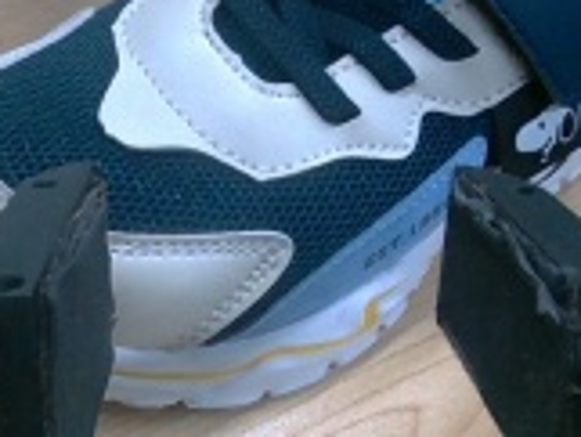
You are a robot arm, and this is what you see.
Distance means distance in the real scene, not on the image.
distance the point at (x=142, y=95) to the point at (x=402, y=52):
5.3 centimeters
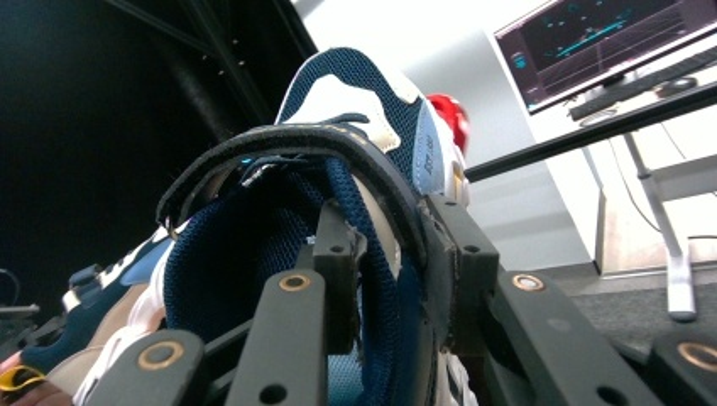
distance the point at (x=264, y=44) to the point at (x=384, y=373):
165.5 centimeters
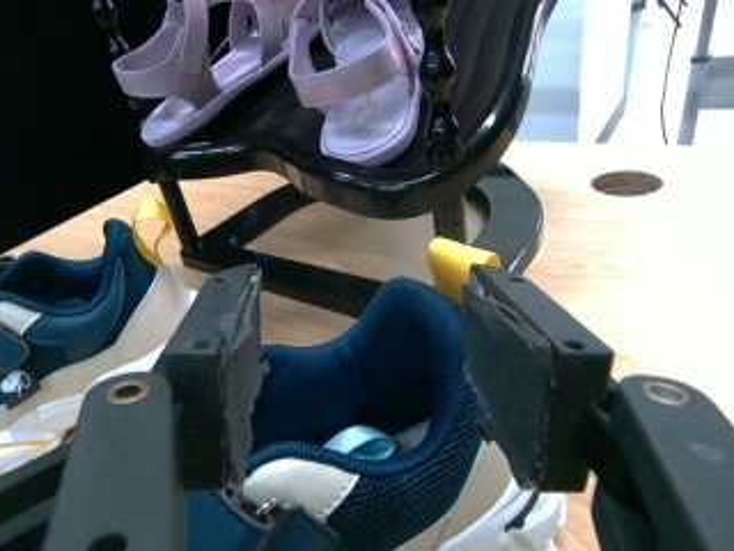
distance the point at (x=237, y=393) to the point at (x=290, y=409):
10.5 centimeters
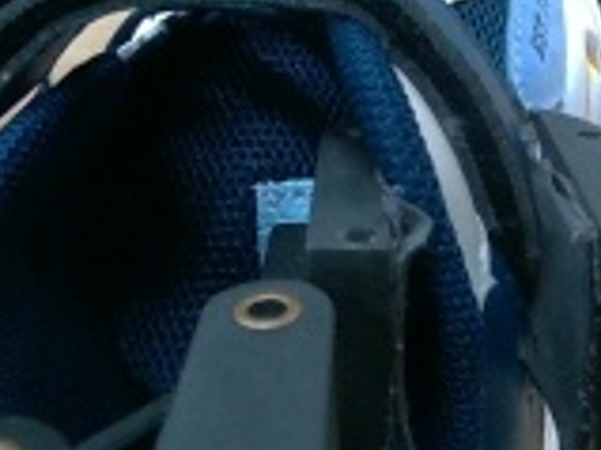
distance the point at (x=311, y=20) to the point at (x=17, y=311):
5.0 centimeters
